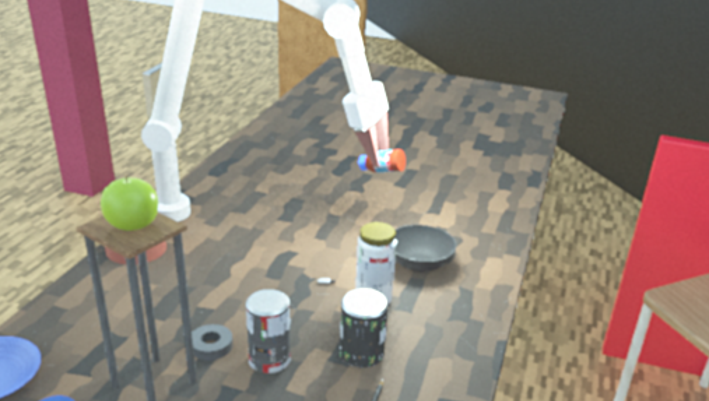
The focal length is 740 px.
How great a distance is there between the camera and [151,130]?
1.47 m

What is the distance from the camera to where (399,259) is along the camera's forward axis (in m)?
1.40

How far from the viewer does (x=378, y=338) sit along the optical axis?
45.51 inches

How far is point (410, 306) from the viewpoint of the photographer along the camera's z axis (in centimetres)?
133.1

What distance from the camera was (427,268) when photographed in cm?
139.4

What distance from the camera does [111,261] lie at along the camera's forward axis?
4.679 feet

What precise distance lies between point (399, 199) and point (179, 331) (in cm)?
63.8

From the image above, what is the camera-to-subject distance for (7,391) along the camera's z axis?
1.09m

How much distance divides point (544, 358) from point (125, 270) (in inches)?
59.87

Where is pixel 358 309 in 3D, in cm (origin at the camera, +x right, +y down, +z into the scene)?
(0.7, 17.0, 113.7)

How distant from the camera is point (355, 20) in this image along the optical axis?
135.9 centimetres

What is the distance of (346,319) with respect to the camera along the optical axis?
114.5 cm

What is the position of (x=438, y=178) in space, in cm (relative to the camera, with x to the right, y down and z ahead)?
(20.7, -5.4, 179.7)

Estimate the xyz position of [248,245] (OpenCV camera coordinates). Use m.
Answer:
(-0.213, 0.091, 1.496)
